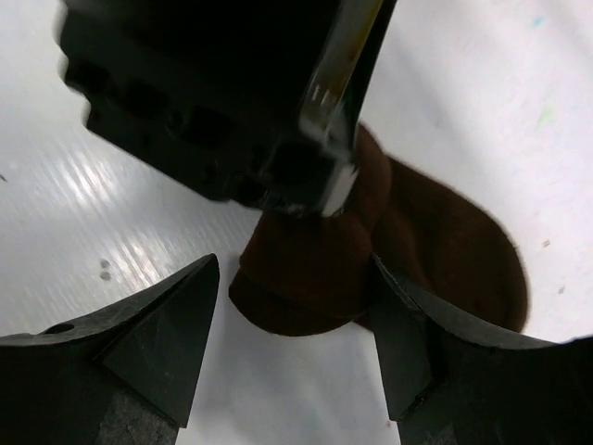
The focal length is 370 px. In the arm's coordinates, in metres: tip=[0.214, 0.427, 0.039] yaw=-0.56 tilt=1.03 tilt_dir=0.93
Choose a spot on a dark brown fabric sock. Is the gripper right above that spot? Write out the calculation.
Dark brown fabric sock: at (299, 285)
Where the gripper would land: (291, 265)
Offset right in the picture ≈ 0.001 m
Offset up in the picture ≈ -0.008 m
Picture right, in the arm's axes = (cos(yaw), sin(yaw)) = (cos(-0.56), sin(-0.56)) = (0.847, -0.531)
Picture up, in the arm's axes = (-sin(yaw), cos(yaw)) = (0.531, 0.847)
Move = offset right × picture right + offset up × picture up = 0.001 × (0.847, -0.531) + (-0.008) × (0.531, 0.847) = (-0.003, -0.007) m
New position = tip + move = (0.214, 0.427) + (-0.003, -0.007) = (0.211, 0.420) m
Length of the move = √((-0.003)² + (-0.007)²) = 0.008 m
Lined up (within 0.02 m)? 0.008 < 0.02, so yes
